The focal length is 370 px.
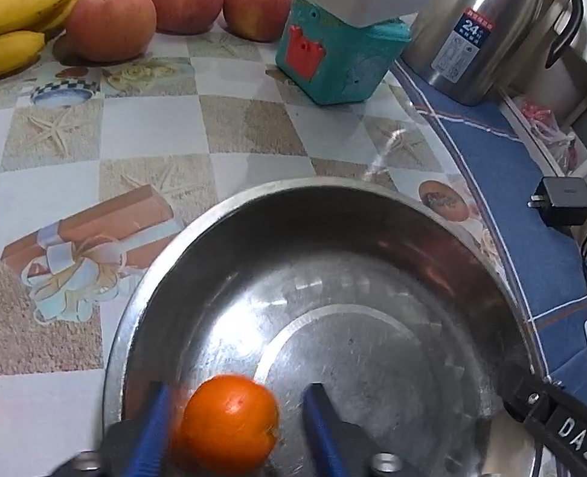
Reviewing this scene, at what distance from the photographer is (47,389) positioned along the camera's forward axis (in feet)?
0.416

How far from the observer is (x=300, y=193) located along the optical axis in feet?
0.624

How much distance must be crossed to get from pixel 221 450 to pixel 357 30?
0.258 m

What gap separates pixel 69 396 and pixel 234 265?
0.100 m

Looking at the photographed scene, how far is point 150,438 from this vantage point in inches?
2.98

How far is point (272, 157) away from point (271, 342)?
0.399ft

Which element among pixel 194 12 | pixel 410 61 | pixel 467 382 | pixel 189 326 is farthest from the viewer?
pixel 410 61

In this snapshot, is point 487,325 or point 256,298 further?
point 487,325

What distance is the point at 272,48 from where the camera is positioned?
331mm

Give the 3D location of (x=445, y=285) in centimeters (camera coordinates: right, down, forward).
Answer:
(9.7, 2.7, 22.2)

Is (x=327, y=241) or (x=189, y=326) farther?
(x=327, y=241)

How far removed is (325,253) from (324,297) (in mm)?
26

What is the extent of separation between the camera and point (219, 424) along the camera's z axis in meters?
0.101

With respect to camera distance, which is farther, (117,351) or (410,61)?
(410,61)

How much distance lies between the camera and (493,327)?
0.208 meters

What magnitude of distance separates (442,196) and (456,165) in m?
0.055

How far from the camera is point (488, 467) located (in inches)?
6.73

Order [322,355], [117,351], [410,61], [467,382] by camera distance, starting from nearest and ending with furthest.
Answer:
[117,351], [322,355], [467,382], [410,61]

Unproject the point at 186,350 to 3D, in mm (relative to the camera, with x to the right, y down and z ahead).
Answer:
(-47, 49, 152)

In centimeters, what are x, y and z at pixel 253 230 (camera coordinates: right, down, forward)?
(-1.9, -0.4, 18.0)

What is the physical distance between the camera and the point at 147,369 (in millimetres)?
128

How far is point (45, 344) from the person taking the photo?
0.136m

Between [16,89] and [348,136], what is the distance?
0.857 ft
